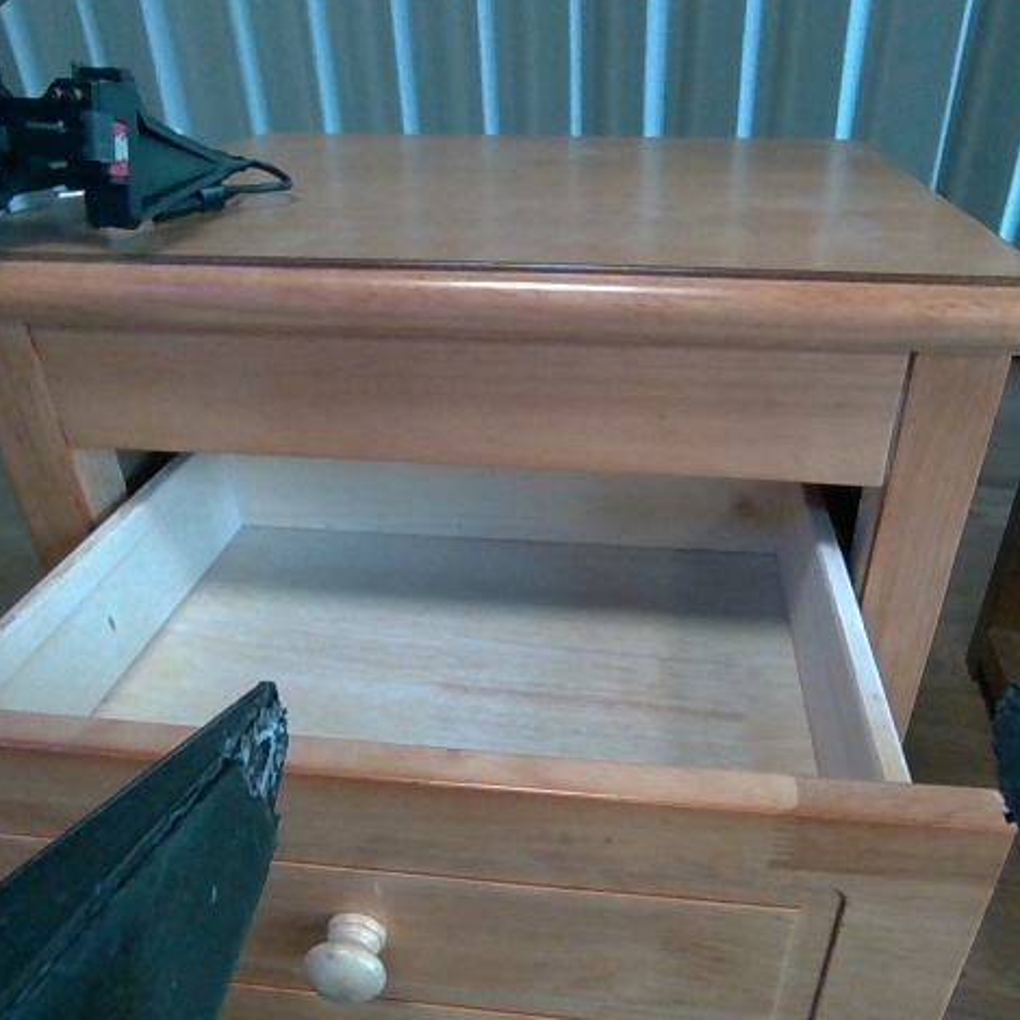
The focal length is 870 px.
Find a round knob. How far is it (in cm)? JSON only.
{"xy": [346, 971], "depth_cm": 25.6}
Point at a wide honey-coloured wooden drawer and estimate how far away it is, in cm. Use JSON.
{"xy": [582, 823], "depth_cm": 23.7}
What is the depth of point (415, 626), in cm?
46.5
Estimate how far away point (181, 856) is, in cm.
7.8
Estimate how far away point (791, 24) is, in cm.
142.8
